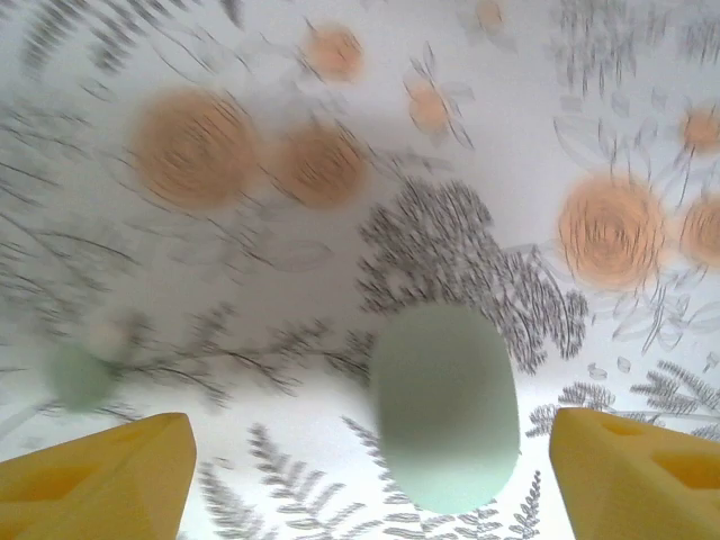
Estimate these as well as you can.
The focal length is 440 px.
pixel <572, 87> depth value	6.2in
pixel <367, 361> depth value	5.7in
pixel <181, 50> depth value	5.7in
